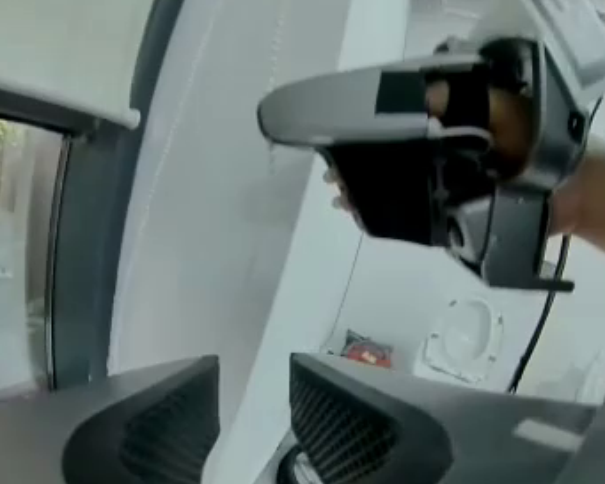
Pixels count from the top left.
| the point at (300, 270) observed depth (centimetres) | 27.6 |
| the point at (50, 325) compared to the point at (439, 80), nearer | point at (439, 80) |
| lens-to-point at (16, 236) distance (centimetres) | 34.5 |
| distance to the point at (185, 213) minus distance to the point at (350, 46) (centimetres) | 4.6 |
| the point at (50, 325) distance from the point at (185, 213) (centimetres) | 36.6 |
| distance between the point at (300, 270) and the point at (91, 282) (centimetres) | 28.0 |
